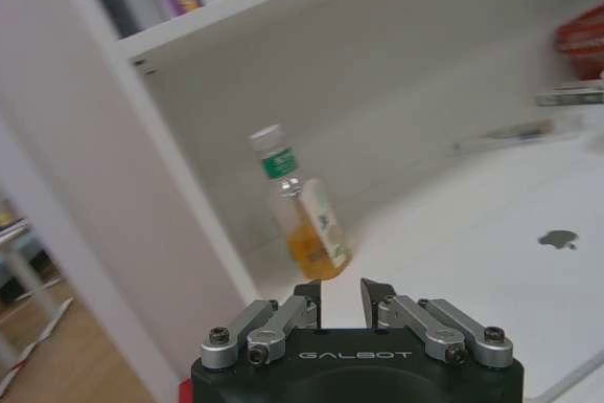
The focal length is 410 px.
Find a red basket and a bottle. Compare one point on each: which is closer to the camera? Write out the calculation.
Red basket: pixel (593, 48), depth ≈ 67.8 cm
Bottle: pixel (300, 205), depth ≈ 47.1 cm
Comparison: 47.1 < 67.8
Closer: bottle
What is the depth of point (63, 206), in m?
0.648
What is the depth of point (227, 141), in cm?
64.4
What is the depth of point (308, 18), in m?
0.631
